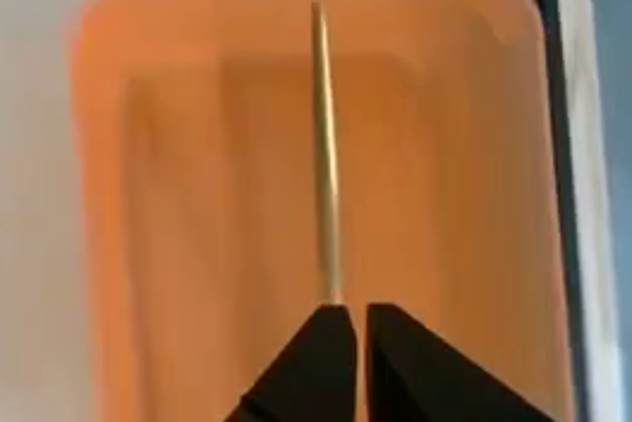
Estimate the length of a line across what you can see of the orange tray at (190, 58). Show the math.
Real span ≈ 14.6 cm
Edges: (90, 241), (553, 201)
Apparent span = sqrt((553 - 90)^2 + (241 - 201)^2) = 465 px
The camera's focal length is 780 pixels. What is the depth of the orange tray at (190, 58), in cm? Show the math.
Distance = focal length * real span / apparent span = 780 * 14.6 / 465 = 24.5 cm
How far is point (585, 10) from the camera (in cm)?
27.6
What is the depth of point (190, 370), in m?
0.261
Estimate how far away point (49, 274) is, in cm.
25.4
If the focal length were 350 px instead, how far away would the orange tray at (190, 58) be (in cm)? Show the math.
Distance = focal length * real span / apparent span = 350 * 14.6 / 465 = 11.0 cm
